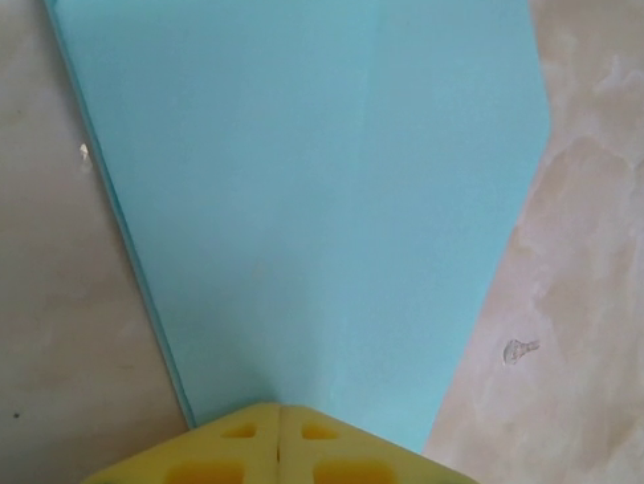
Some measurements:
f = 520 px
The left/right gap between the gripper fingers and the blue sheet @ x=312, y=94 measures 0.2 inches right.
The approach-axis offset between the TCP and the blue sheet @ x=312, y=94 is 1.0 inches.
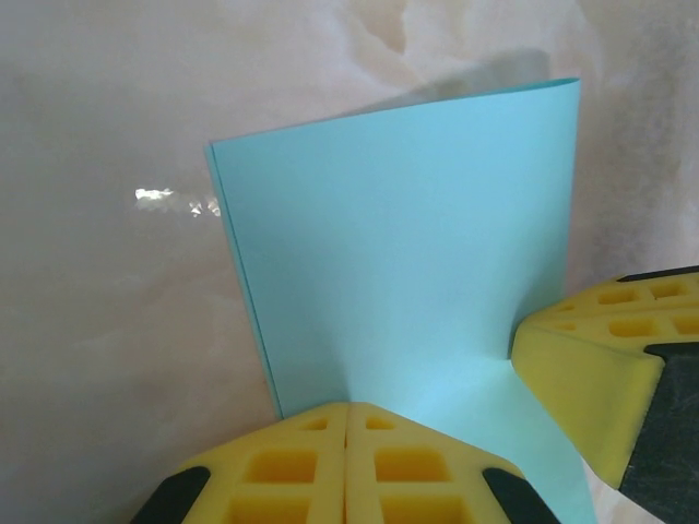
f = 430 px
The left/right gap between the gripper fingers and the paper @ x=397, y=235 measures 0.4 inches right.
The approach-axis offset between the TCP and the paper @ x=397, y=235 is 0.5 inches.
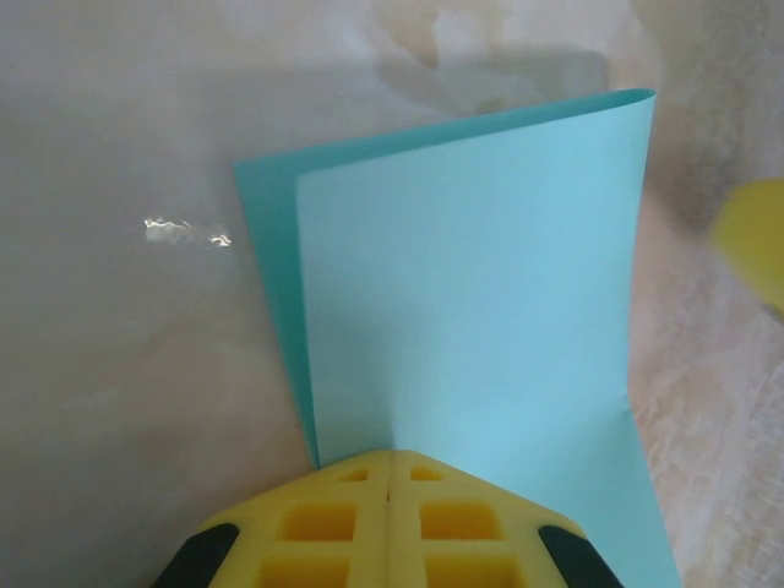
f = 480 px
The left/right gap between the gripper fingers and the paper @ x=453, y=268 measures 0.5 inches right.
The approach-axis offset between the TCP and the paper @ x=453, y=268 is 0.6 inches.
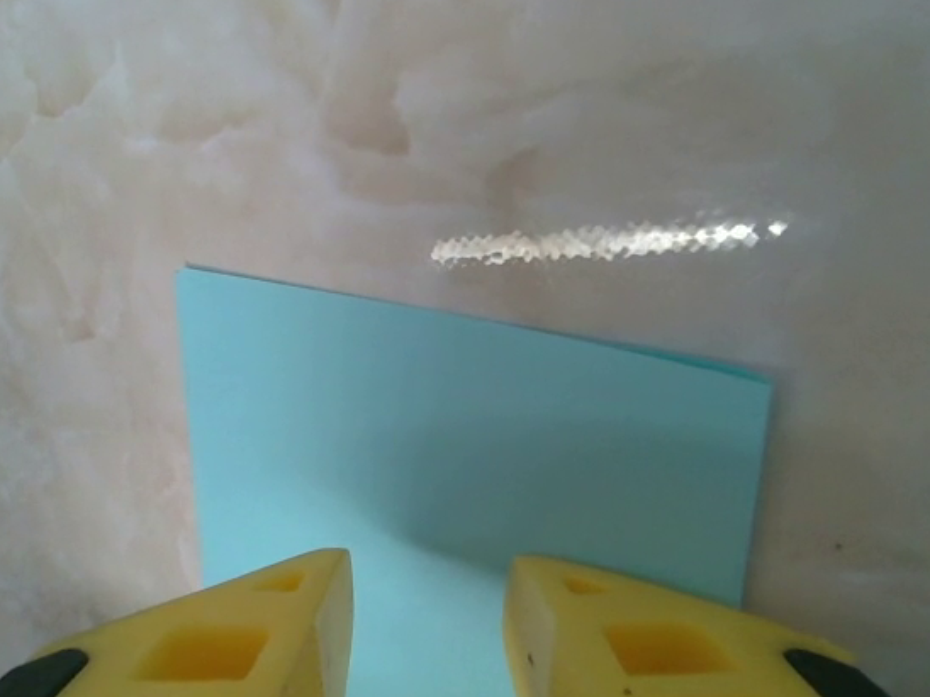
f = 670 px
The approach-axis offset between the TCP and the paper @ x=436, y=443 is 0.3 inches.
